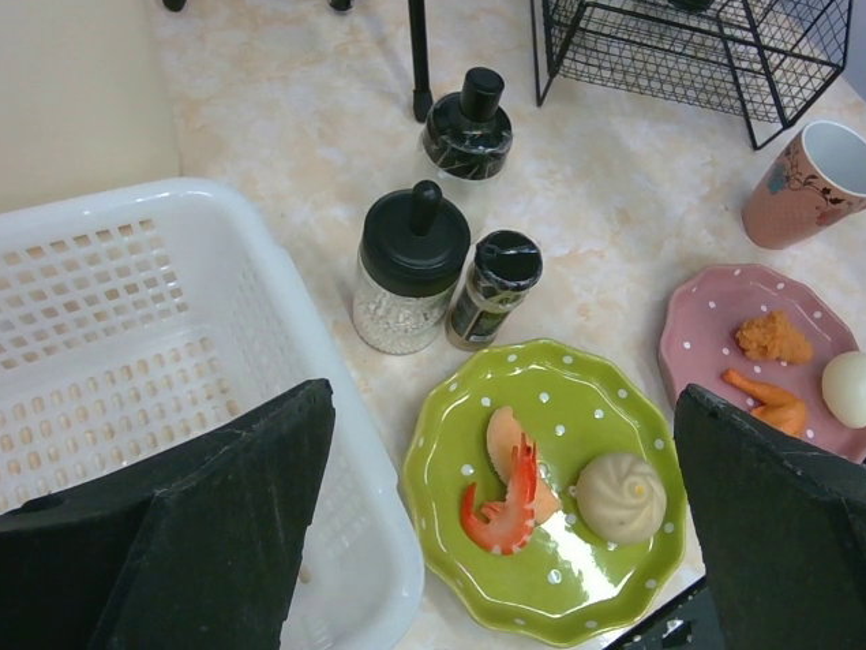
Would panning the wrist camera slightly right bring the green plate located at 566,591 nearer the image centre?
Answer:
yes
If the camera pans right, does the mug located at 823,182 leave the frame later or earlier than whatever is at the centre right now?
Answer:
later
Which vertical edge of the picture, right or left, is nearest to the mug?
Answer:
right
